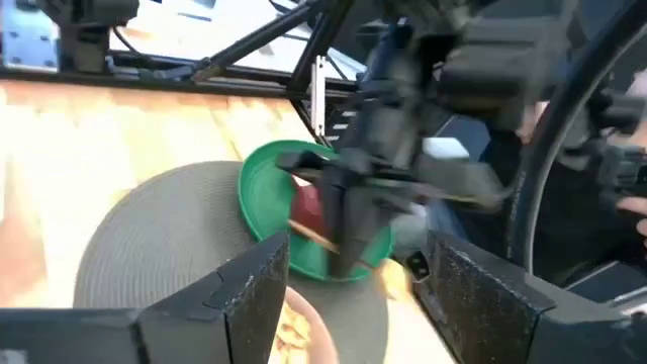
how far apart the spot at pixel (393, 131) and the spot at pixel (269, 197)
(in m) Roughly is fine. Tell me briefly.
0.29 m
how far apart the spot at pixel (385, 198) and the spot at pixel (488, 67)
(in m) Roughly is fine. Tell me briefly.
0.11 m
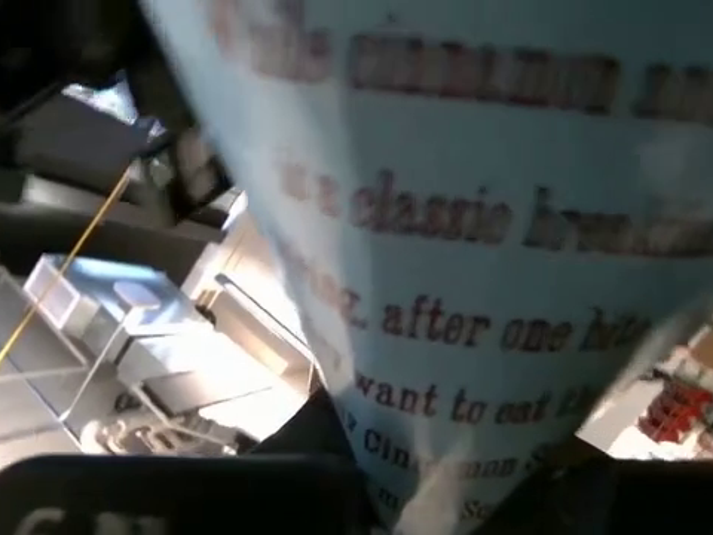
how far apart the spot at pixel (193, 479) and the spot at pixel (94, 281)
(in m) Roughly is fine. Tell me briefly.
4.25 m
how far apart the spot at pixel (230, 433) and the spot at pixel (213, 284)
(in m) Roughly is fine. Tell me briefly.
1.79 m
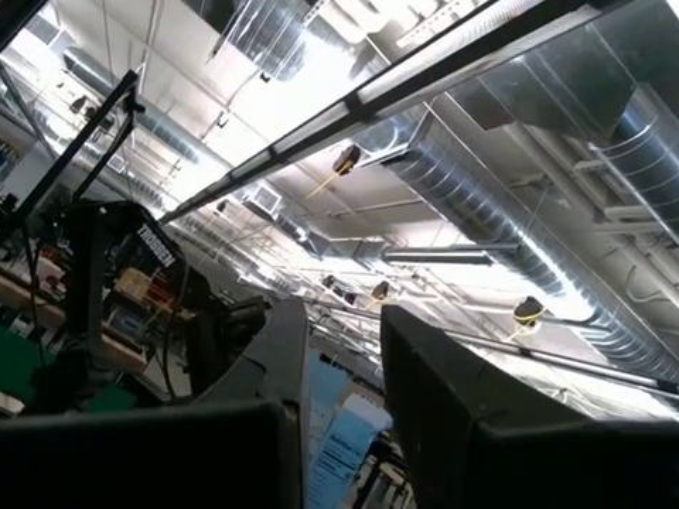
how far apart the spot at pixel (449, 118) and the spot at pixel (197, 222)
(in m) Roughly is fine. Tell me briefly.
3.36 m
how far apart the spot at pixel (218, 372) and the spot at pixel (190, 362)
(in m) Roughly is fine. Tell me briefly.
0.05 m
